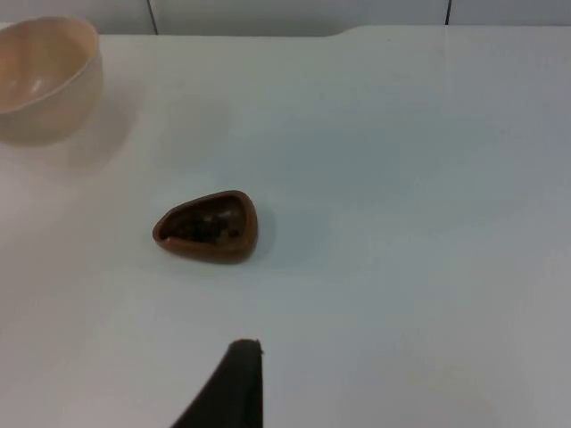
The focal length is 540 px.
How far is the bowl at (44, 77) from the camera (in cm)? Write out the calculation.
True size ~ 13.0 cm
Edges: (51, 17), (51, 143)
Size in the image = 143 - 17 = 126 px
Distance from the camera = focal length * true size / size in the image = 540 * 13.0 / 126 = 55.7 cm
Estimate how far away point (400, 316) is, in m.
0.437
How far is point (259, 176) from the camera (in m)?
0.555
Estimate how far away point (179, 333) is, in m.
0.442
